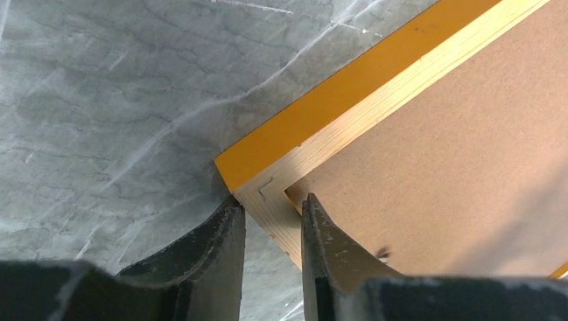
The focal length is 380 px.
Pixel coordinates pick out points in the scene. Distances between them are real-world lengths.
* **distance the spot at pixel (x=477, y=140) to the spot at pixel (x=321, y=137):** 11.1 cm
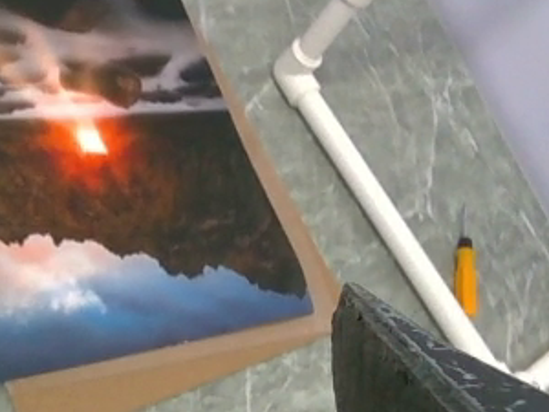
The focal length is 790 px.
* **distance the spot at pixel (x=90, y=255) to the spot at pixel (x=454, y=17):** 67.7 cm
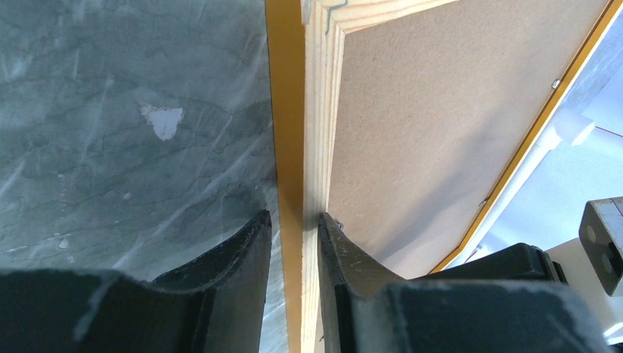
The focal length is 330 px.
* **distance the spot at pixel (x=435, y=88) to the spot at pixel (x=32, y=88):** 16.2 cm
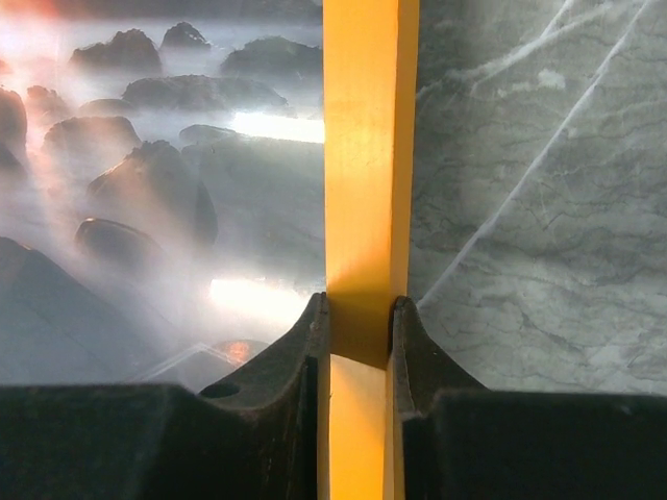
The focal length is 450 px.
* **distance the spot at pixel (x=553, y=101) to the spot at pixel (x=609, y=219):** 4.5 cm
